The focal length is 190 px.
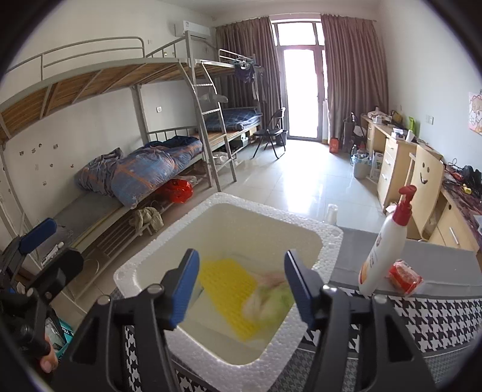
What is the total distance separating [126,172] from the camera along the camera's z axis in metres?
1.06

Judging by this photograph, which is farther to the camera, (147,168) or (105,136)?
(105,136)

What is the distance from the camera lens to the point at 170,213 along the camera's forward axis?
69.76 inches

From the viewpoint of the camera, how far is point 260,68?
266.6cm

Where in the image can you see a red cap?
(402, 214)

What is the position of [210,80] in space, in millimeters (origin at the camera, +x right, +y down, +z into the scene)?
(-330, -1324, 1615)

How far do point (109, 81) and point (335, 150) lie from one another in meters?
3.32

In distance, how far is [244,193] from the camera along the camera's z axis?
2.02 metres

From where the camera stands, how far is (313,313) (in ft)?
0.21

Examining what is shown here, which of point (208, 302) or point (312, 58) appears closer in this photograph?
point (208, 302)

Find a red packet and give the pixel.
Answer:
[404,275]

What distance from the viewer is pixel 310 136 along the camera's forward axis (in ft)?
10.94

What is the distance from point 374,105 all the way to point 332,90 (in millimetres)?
836

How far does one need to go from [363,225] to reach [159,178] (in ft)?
5.71

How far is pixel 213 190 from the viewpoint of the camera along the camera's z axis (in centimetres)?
207.2

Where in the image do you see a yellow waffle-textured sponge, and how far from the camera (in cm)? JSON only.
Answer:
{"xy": [231, 290], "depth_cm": 21.0}

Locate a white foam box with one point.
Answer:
[168,265]

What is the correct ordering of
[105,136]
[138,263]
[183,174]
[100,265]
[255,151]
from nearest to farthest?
[138,263] < [100,265] < [105,136] < [183,174] < [255,151]

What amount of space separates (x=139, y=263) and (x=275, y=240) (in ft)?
0.50

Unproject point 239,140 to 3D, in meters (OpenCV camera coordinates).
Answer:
(-0.036, -1.084, 2.913)

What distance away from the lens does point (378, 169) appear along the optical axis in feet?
6.02
